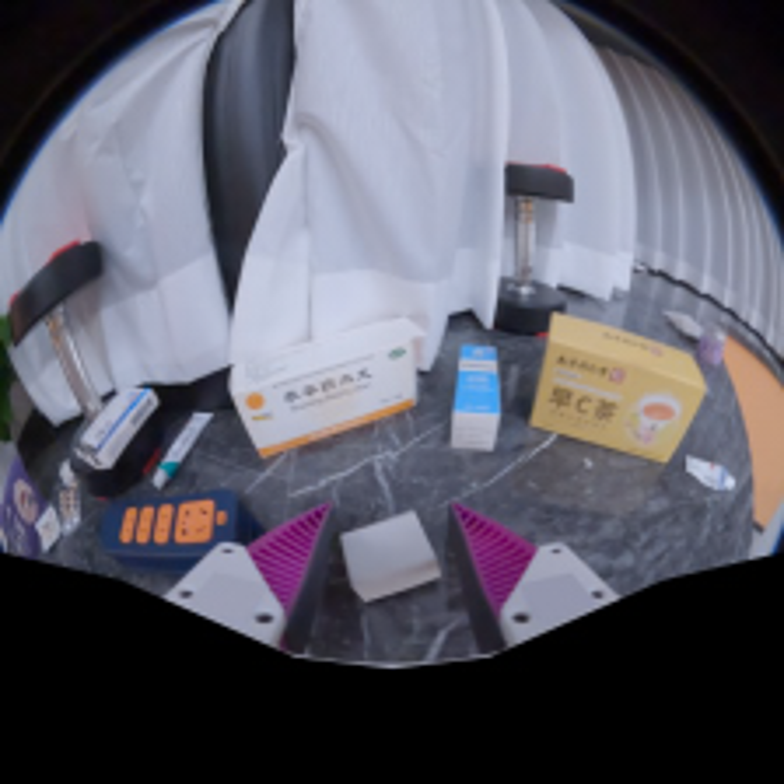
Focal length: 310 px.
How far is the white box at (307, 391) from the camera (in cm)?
28.5
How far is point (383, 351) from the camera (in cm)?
27.2
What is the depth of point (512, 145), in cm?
36.7
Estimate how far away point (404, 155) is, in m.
0.210
